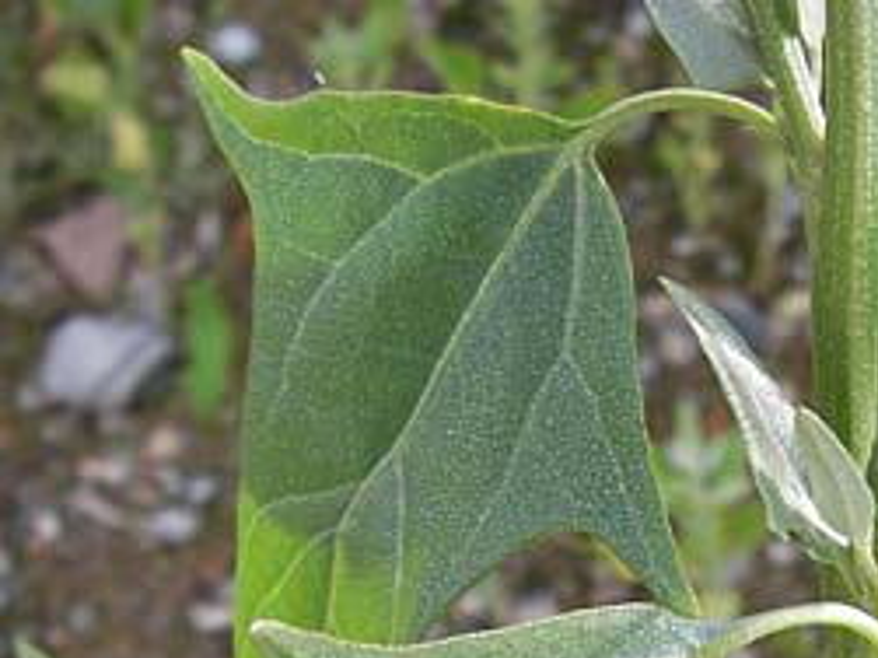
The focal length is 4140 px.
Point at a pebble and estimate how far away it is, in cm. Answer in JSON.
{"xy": [103, 362], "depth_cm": 68.1}
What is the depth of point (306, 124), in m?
0.32
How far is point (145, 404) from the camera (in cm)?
67.8
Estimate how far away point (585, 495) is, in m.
0.32
